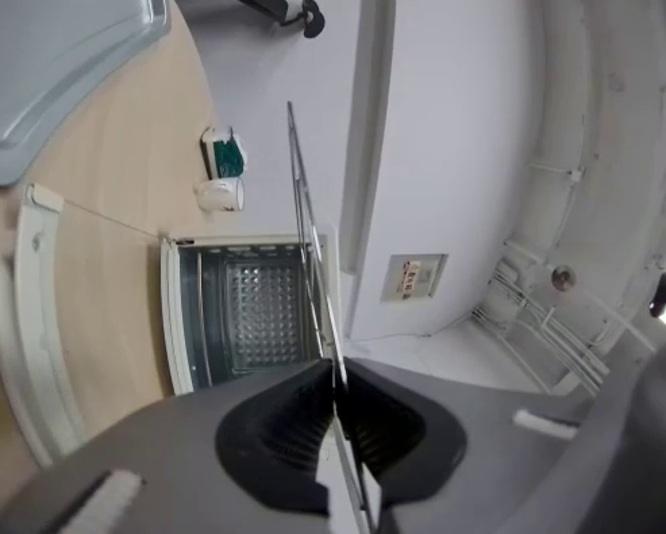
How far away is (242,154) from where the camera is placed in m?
0.455

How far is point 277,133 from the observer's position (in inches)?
38.84

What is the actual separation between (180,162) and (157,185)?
0.093 metres

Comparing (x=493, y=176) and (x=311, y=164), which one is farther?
(x=493, y=176)

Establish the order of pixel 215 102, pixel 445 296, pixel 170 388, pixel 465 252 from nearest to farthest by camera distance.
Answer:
1. pixel 170 388
2. pixel 215 102
3. pixel 465 252
4. pixel 445 296

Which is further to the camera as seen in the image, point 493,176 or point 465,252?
point 465,252

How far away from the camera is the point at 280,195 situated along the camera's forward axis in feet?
3.821

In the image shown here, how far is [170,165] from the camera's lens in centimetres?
26.4

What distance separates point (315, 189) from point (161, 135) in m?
1.029

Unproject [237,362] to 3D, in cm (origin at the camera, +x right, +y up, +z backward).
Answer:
(-24.9, -25.2, -47.6)

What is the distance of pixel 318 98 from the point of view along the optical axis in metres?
0.936

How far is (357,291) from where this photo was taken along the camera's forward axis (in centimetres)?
153.4

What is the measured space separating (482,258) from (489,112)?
1.255 m

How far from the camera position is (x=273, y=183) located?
111.9 cm

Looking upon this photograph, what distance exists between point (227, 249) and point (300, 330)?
311 mm

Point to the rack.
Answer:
[307, 215]

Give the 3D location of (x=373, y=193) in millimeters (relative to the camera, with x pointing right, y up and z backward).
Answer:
(246, 440, -1180)

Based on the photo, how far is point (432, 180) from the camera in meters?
1.197
